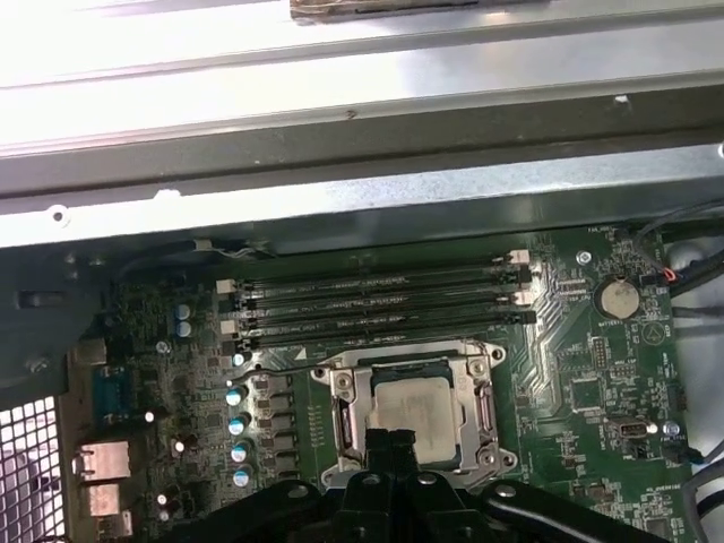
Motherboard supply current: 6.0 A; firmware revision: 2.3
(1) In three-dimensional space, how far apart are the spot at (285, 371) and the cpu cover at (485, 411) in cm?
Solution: 10.5 cm
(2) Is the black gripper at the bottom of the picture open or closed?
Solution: The gripper looks closed, with its tips together.
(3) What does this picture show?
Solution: A black gripper reaches over a green computer motherboard with a processor in its socket, memory slots and a round battery, inside a metal case.
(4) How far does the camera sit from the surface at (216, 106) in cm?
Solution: 26.9 cm
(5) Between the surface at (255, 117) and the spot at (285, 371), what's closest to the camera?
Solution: The spot at (285, 371)
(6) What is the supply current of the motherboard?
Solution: The motherboard's supply current is 6.0 A.
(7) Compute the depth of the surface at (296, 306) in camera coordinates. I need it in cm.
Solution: 23.8 cm
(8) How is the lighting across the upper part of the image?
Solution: It is uneven, with bright, washed-out glare on the metal at the upper left.
